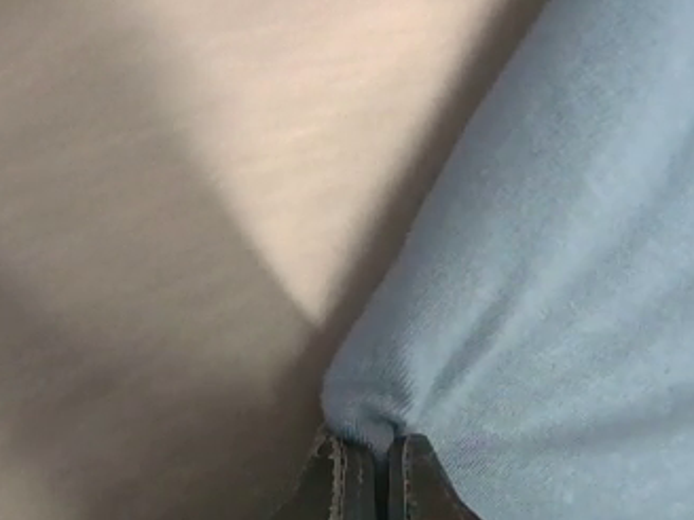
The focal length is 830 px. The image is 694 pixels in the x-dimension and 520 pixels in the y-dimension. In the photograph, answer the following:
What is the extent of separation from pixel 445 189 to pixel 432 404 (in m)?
0.037

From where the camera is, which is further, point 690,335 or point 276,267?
point 690,335

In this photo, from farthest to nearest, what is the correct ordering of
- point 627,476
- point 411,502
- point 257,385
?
point 627,476
point 257,385
point 411,502

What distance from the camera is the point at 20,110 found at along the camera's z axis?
117mm

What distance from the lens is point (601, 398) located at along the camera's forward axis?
6.22 inches

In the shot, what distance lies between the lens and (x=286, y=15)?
0.125 m

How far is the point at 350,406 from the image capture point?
0.459ft

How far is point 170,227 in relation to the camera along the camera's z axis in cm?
12.9

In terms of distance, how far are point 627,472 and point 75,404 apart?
0.109 m

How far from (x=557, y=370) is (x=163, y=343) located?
0.071 m

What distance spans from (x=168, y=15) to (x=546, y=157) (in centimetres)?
6.3

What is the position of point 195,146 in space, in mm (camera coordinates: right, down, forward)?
(-22, -16, 126)

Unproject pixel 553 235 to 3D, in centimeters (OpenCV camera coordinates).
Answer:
(3.6, -0.4, 14.3)

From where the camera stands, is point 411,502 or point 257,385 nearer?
point 411,502

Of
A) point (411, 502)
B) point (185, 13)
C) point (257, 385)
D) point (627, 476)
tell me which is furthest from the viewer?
point (627, 476)

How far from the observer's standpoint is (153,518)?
0.142m

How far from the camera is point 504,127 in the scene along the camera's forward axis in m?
0.138

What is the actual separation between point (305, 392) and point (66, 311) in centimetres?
4.2

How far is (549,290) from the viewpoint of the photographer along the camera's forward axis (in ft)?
0.478

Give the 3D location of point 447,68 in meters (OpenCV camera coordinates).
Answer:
(0.016, -0.031, 0.136)

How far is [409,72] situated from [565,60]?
2.6 cm

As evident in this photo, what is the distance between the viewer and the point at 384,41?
0.131 m

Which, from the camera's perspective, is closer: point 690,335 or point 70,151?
point 70,151
